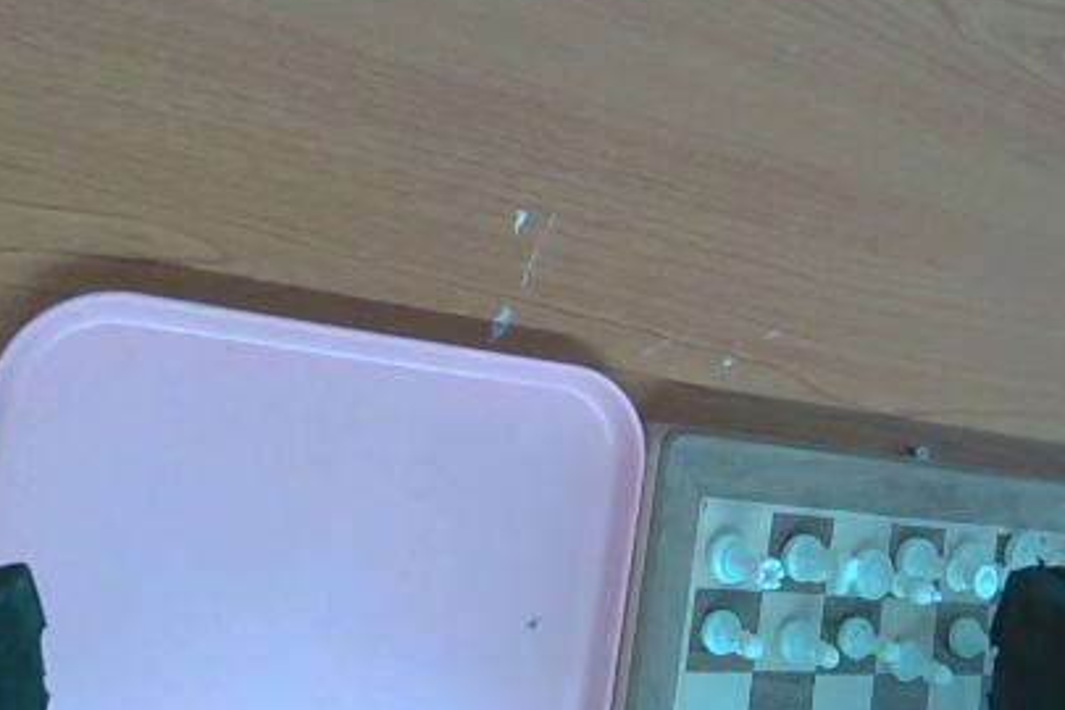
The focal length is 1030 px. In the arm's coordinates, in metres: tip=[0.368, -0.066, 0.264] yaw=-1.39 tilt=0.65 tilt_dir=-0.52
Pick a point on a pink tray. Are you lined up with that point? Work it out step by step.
Pink tray: pixel (330, 556)
Going straight down, the gripper lands at: (167, 409)
Offset right in the image ≈ 0.052 m
Offset up in the image ≈ -0.050 m
Image right, in the arm's axes = (cos(yaw), sin(yaw)) = (cos(-1.39), sin(-1.39)) = (0.180, -0.984)
Image up, in the arm's axes = (-sin(yaw), cos(yaw)) = (0.984, 0.180)
Move = offset right * image right + offset up * image up = 0.052 * (0.180, -0.984) + (-0.050) * (0.984, 0.180) = (-0.040, -0.060) m
Target = tip + move = (0.368, -0.066) + (-0.040, -0.060) = (0.328, -0.126) m
Length of the move = sqrt((-0.040)^2 + (-0.060)^2) = 0.072 m
Lined up (within 0.02 m)? 0.072 >= 0.02, so no
